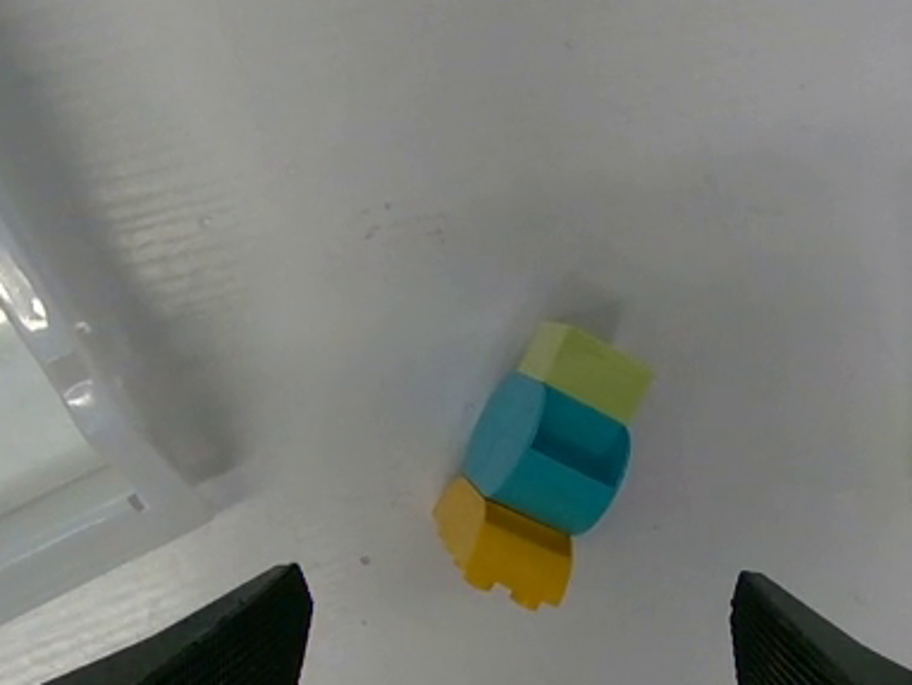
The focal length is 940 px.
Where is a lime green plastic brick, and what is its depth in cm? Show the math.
Pixel: (569, 359)
Edge pixels: (574, 396), (601, 340)
Span in the image = √((601 − 574)² + (396 − 340)²) = 62 px
Actual span ≈ 1.9 cm
Depth = focal length × actual span / span in the image = 940 × 1.9 / 62 = 28.8 cm
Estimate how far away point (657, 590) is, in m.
0.354
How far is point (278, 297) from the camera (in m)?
0.297
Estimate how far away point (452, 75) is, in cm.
29.8
